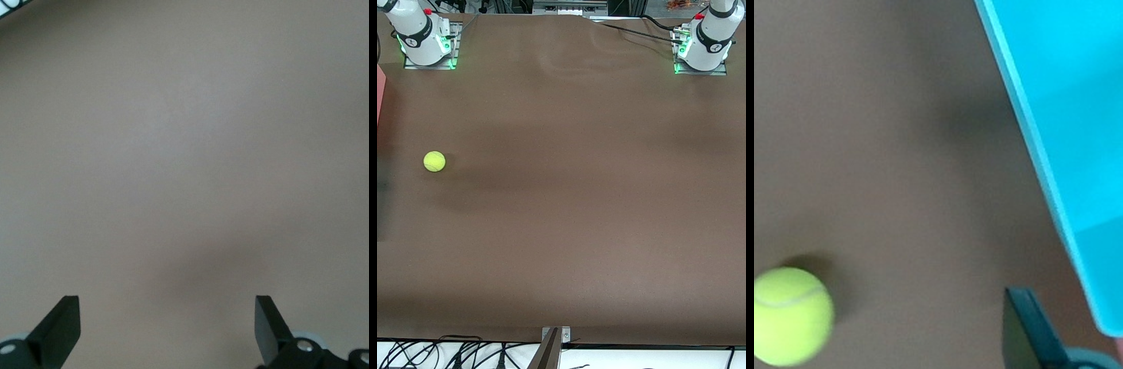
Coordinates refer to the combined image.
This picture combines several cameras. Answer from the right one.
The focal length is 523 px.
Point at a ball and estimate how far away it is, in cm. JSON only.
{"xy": [785, 315], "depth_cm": 35.3}
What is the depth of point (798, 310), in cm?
35.7
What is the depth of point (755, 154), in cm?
38.3
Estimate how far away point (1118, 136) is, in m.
0.383
